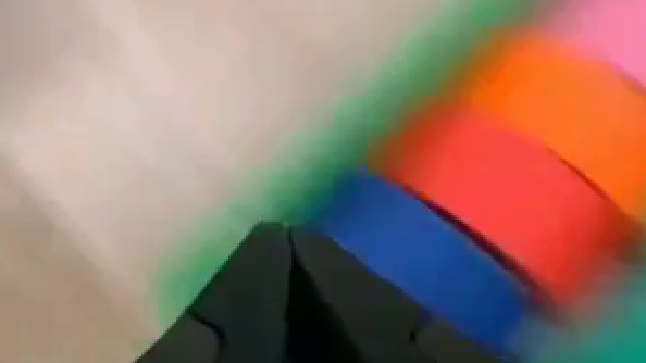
1. If you stretched a string from the surface at (x=25, y=16) straight to the surface at (x=16, y=344), how long would it be? [mm]
99 mm
2. Report the depth value at the surface at (x=275, y=74). [mm]
220 mm
3. Camera distance of the surface at (x=135, y=238)? [mm]
207 mm
4. Depth comparison between the surface at (x=16, y=344) and the surface at (x=264, y=274): which is farther?
the surface at (x=16, y=344)
5. If you measured straight from the surface at (x=640, y=40) to the surface at (x=101, y=335) with a ruler, what would you get? [mm]
166 mm
